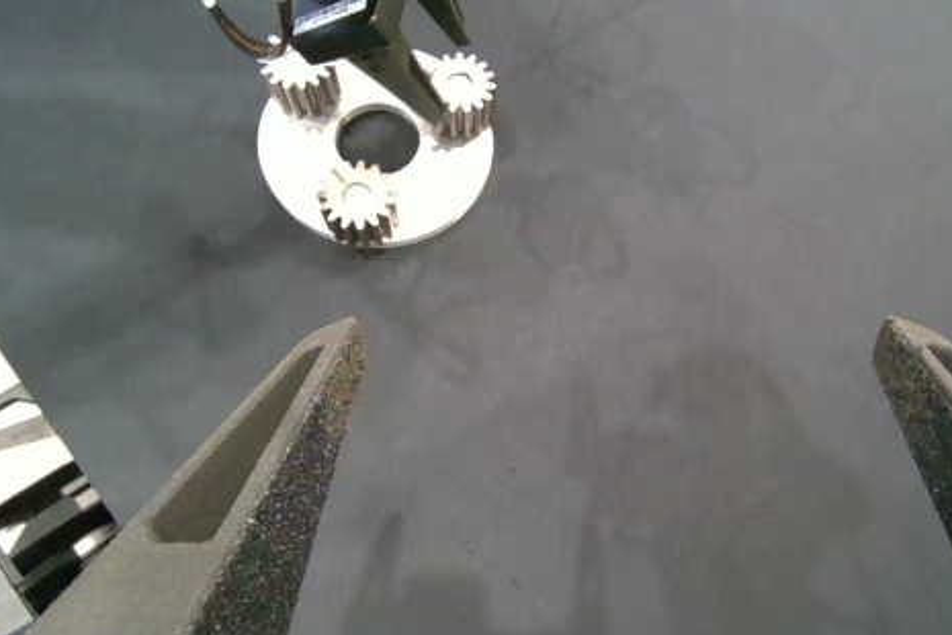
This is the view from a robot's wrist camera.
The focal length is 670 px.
Would you need to add to the toothed metal gear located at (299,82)'s x-coordinate to reach the centre's x? yes
Suppose the toothed metal gear gets flicked horizontally so it crosses the whole picture before leaving. Does it go left or right? right
